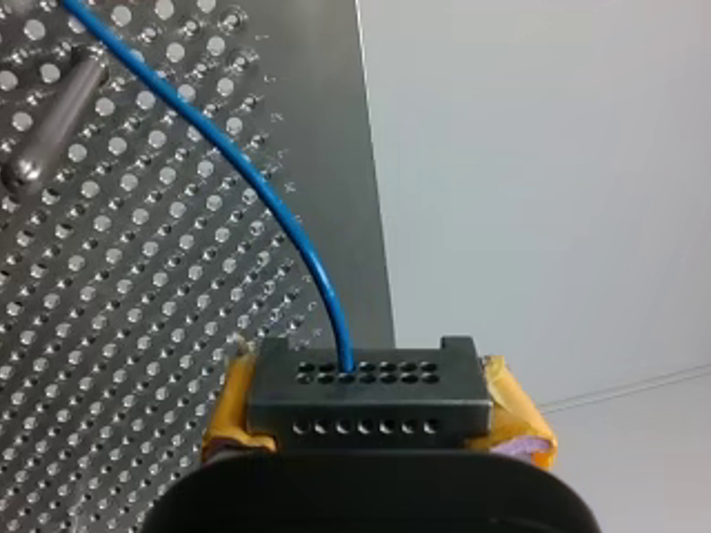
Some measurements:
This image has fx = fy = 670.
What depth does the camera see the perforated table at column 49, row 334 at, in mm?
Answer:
Estimated at 387 mm.
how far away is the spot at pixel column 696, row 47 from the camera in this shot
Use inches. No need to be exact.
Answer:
Depth: 45 in.
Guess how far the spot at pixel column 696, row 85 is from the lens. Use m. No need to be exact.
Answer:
Around 1.16 m.
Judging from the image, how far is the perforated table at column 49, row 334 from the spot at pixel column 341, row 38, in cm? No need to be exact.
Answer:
Somewhere around 23 cm.
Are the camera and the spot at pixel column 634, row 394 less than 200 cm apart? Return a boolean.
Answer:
True
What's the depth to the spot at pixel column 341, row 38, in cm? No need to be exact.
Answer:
Close to 35 cm.
